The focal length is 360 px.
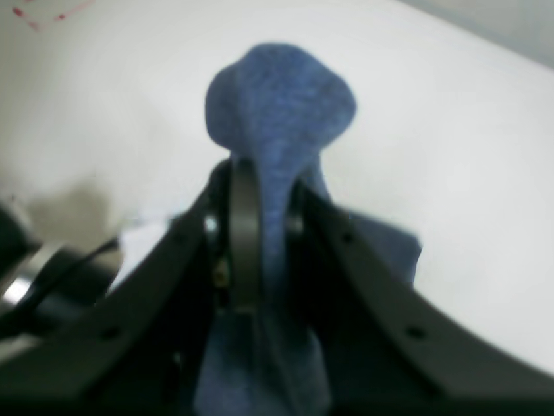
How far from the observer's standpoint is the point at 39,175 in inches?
14.17

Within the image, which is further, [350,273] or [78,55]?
[78,55]

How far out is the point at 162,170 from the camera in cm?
36.7

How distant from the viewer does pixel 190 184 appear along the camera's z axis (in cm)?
36.0

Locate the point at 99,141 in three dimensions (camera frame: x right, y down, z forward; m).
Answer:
(-0.192, -0.072, 0.381)

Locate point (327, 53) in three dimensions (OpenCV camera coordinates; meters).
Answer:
(0.062, -0.194, 0.452)

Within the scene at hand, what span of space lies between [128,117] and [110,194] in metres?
0.098

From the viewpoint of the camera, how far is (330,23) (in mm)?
480

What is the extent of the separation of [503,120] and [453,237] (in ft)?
0.547

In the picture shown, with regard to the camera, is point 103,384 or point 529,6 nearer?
point 103,384

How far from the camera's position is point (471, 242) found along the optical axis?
339 mm

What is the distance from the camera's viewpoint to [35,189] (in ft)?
1.156

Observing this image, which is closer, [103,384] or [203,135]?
[103,384]

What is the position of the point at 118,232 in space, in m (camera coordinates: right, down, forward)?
(-0.149, 0.023, 0.334)

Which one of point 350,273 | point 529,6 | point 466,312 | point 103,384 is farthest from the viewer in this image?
point 529,6

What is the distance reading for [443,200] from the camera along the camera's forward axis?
35.8 centimetres

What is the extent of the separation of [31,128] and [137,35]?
0.593 feet

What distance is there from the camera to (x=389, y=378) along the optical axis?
0.192 feet

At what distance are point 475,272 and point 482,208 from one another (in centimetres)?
6.8

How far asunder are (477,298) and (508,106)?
23.9 centimetres

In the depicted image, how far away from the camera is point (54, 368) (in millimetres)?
49

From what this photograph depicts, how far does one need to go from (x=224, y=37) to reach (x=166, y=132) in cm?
16.4

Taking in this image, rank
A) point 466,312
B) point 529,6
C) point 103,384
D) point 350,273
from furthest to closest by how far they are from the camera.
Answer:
point 529,6, point 466,312, point 350,273, point 103,384
